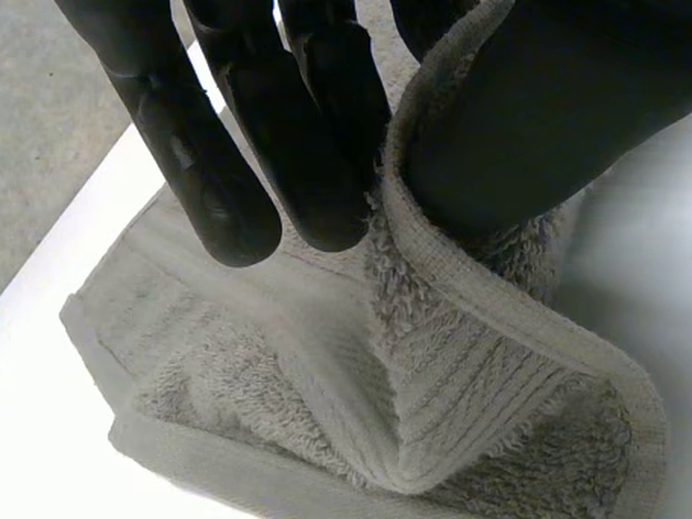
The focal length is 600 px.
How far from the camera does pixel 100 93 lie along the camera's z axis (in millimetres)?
658

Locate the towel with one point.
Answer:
[445, 390]

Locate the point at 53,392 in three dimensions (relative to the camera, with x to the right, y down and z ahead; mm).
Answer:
(-227, 104, 487)

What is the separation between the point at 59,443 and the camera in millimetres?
447

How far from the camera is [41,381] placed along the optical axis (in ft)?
1.653

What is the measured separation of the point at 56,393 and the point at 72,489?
94 mm

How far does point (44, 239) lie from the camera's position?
0.648 meters

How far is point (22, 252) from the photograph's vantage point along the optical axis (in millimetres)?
643

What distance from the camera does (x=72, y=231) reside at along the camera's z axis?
0.615 m

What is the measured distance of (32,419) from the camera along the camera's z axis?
48.2 centimetres

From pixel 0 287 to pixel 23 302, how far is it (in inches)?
2.50

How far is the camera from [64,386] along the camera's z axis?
483 millimetres

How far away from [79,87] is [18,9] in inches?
3.35

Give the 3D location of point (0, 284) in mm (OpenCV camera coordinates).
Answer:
(-350, 25, 637)

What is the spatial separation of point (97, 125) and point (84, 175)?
2.20 inches
